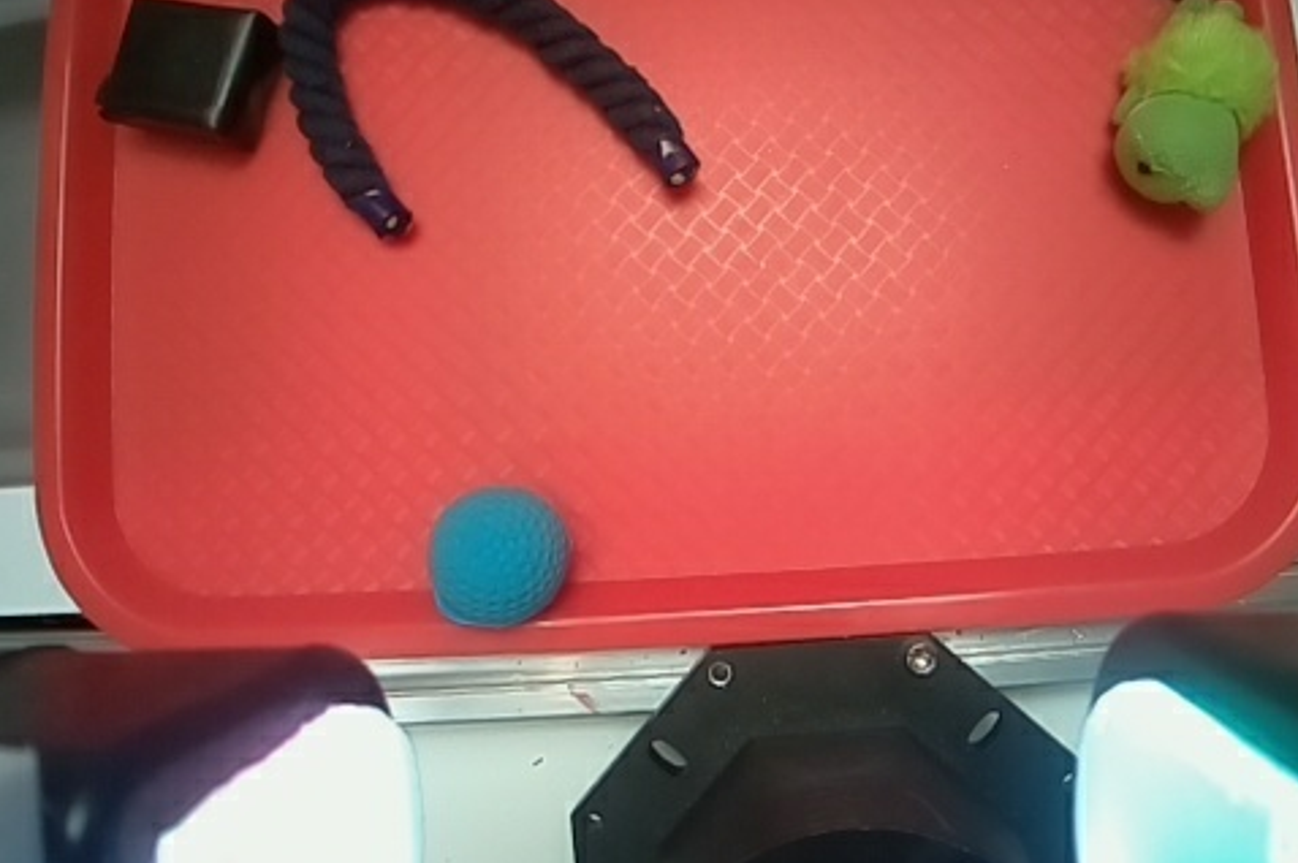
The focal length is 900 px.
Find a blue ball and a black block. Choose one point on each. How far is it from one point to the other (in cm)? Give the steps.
Blue ball: pixel (495, 554), depth ~ 25.3 cm
Black block: pixel (186, 71), depth ~ 27.6 cm
Offset across the image ~ 18.2 cm
Depth offset = 27.6 - 25.3 = 2.3 cm
Straight-line distance = sqrt(offset across the image**2 + depth offset**2) = sqrt(18.2**2 + 2.3**2) = 18.3 cm
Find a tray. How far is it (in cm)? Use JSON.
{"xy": [978, 422], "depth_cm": 28.0}
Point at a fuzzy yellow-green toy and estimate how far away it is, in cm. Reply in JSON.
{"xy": [1193, 104], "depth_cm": 26.4}
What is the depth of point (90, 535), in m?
0.274
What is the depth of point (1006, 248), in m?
0.285
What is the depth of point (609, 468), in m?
0.280
